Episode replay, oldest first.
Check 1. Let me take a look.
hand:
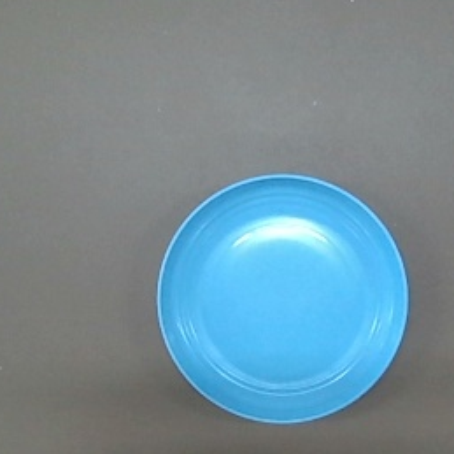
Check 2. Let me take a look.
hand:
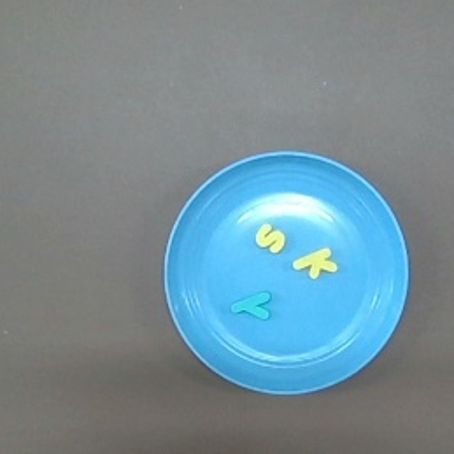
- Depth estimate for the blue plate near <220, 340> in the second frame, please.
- 57.1 cm
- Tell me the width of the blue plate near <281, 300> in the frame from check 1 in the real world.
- 19.8 cm
